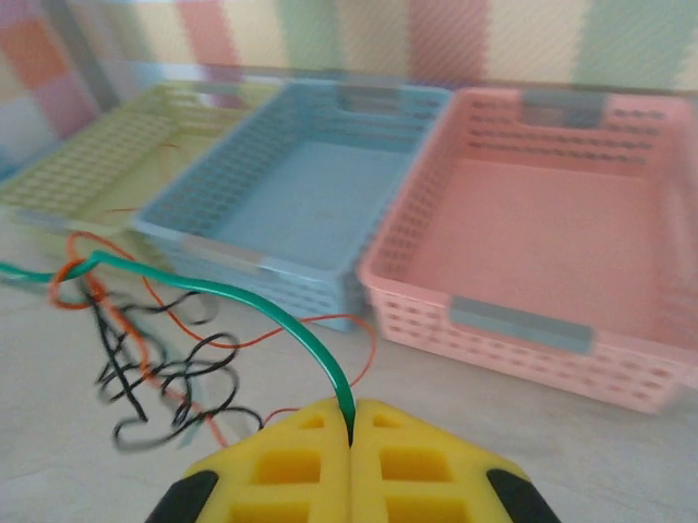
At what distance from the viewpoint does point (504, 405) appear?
0.975ft

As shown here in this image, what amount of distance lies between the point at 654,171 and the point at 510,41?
0.630 ft

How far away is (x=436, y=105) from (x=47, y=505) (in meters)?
0.489

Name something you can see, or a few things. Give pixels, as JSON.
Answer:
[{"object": "green cable", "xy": [278, 311]}]

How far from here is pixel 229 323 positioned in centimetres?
38.5

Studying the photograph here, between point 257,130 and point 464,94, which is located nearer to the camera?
point 464,94

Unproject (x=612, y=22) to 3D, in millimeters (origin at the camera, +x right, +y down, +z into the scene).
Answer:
(244, -219, 386)

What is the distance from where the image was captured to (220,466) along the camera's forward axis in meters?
0.065

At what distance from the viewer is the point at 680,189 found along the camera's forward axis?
0.342 meters

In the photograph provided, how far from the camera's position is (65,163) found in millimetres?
509

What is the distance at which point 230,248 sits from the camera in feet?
1.071

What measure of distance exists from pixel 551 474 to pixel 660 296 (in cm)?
16.4

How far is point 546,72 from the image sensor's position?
43.8 centimetres

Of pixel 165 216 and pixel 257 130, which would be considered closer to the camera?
pixel 165 216

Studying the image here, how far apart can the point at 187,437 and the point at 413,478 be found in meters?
0.289

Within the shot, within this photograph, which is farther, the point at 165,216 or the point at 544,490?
the point at 165,216

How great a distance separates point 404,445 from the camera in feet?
0.234

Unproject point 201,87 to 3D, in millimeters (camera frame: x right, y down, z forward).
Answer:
(-196, -242, 586)
